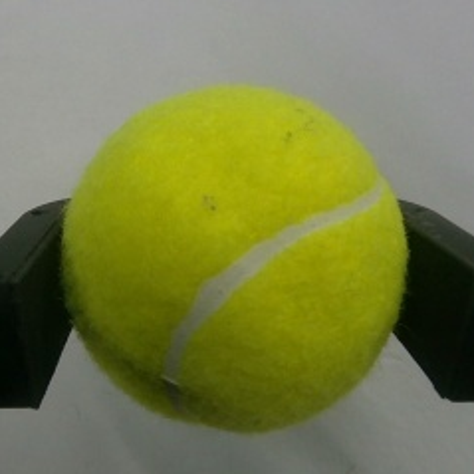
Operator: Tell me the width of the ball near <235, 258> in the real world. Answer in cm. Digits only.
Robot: 6.1
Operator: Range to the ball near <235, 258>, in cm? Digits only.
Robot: 6.4
